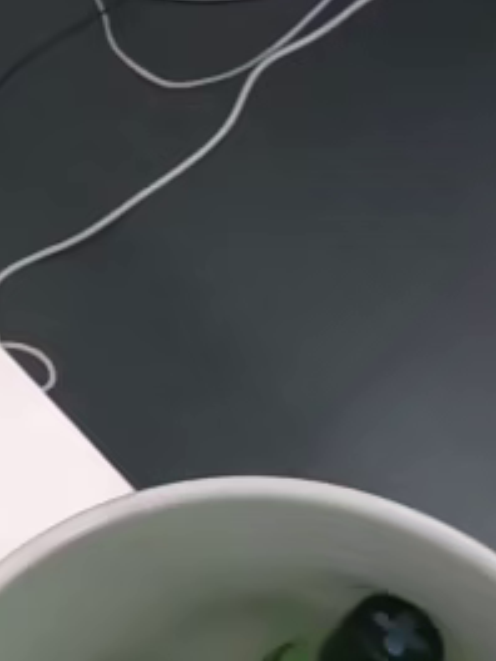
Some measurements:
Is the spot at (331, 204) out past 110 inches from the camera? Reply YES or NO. NO.
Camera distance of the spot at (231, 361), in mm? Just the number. 1353
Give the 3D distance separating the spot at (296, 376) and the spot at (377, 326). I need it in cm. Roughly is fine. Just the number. 13
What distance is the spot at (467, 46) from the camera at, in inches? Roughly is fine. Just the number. 64
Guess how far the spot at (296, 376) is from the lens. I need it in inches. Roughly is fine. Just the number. 53
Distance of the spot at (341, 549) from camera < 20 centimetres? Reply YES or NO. NO.
